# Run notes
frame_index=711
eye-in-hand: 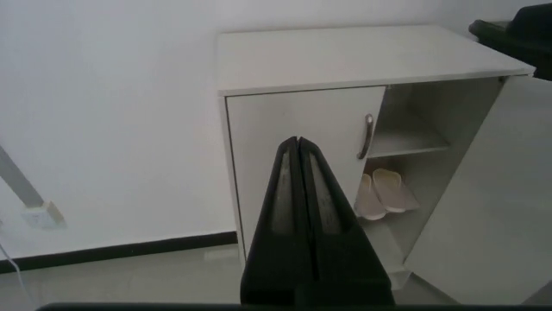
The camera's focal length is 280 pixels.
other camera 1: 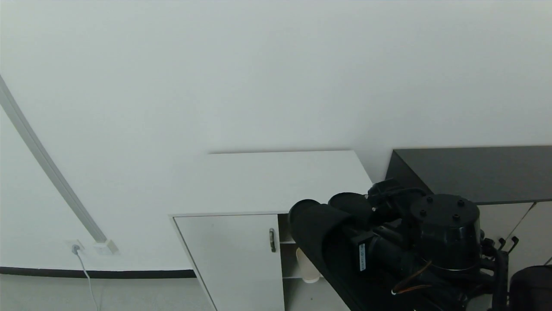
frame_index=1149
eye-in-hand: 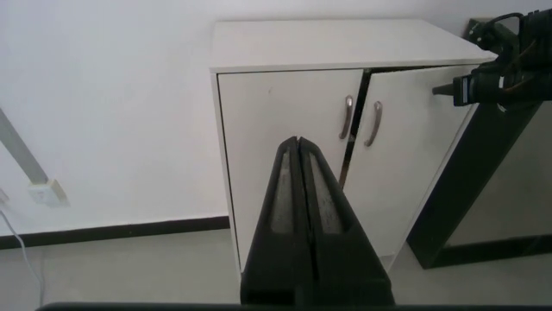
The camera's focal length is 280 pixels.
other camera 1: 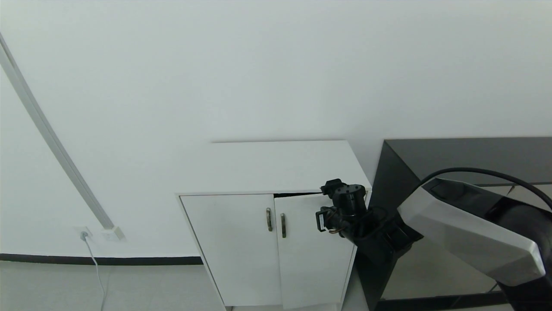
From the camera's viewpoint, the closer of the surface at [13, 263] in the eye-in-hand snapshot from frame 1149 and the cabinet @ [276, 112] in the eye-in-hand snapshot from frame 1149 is the cabinet @ [276, 112] in the eye-in-hand snapshot from frame 1149.
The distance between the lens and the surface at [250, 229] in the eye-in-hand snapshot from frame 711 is 0.648 m.
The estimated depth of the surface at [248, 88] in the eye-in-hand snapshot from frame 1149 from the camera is 0.514 m.
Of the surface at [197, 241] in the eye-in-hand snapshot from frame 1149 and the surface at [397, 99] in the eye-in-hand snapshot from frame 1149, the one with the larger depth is the surface at [197, 241] in the eye-in-hand snapshot from frame 1149.
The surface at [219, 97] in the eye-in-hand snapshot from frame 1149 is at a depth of 0.511 m.
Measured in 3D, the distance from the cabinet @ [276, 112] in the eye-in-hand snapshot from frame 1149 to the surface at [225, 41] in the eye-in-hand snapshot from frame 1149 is 0.188 m.
